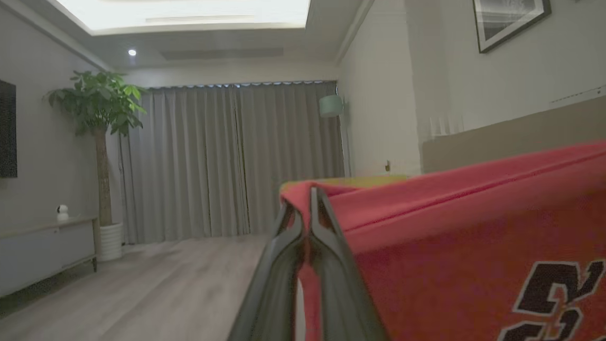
Prompt: What distance is the point at (35, 178) from the camera at?
Response: 6.7 ft.

Prompt: Taking the point at (225, 25) as the reference, how far behind it is the point at (346, 138) in depth?
Response: 2.3 ft.

Prompt: From the camera's point of view, which is nearer: the point at (121, 203) or the point at (45, 185)?
Response: The point at (45, 185).

Prompt: How far does the camera sit from the point at (92, 231)?
Response: 7.4 ft.

Prompt: How far do you reckon the point at (346, 138) is from the point at (225, 25)?
Response: 6.4 ft.

